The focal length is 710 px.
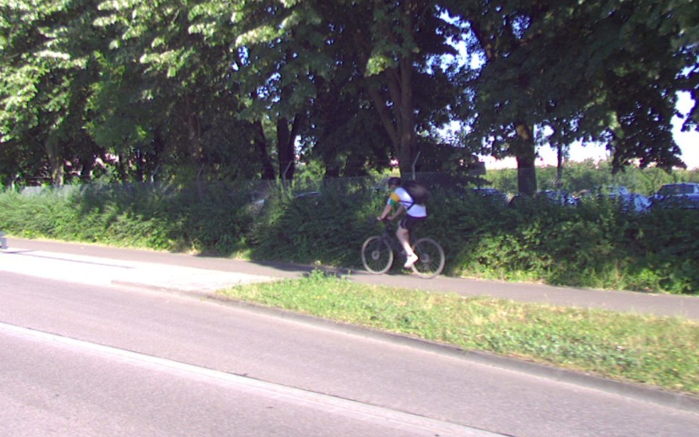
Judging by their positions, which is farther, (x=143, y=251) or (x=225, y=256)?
(x=143, y=251)

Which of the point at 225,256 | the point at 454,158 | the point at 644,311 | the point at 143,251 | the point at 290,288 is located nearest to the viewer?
the point at 644,311

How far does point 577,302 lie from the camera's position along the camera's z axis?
9696 mm

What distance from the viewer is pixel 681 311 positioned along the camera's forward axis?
8.23 meters

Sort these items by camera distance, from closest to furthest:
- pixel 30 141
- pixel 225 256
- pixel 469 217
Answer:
pixel 469 217 < pixel 225 256 < pixel 30 141

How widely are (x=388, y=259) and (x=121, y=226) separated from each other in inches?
394

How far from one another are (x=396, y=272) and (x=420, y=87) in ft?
21.2

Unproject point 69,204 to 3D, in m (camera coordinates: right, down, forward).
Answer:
(-8.98, -0.44, 22.29)

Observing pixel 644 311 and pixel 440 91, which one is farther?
pixel 440 91

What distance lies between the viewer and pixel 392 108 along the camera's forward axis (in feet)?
63.9

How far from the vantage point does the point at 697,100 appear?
12.2 m

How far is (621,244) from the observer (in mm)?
11768

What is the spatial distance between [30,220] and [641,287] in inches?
765

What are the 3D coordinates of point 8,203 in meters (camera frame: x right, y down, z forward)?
(-11.93, -0.51, 24.18)

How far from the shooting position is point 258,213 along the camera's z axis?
18.2 metres

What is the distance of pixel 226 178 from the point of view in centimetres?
1881

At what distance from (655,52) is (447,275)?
5.40m

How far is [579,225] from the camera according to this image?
38.6ft

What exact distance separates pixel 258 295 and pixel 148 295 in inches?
80.1

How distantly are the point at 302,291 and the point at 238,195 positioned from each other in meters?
8.26

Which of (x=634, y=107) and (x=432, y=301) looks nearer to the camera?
(x=432, y=301)

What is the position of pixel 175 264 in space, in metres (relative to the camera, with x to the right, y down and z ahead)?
(-3.67, 0.94, 14.83)

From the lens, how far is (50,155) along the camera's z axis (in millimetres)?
28842
